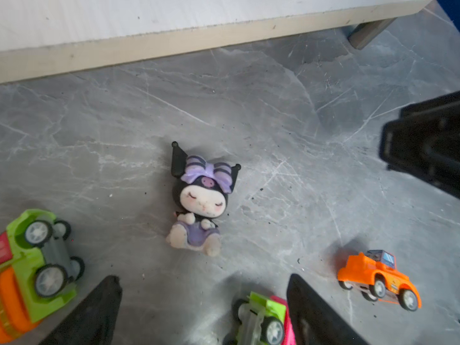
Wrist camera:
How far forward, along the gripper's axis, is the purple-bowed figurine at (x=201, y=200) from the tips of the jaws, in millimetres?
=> 42 millimetres
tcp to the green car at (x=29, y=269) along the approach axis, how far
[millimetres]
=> 8 millimetres
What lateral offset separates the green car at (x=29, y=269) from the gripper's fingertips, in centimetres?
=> 8.0 centimetres to the left
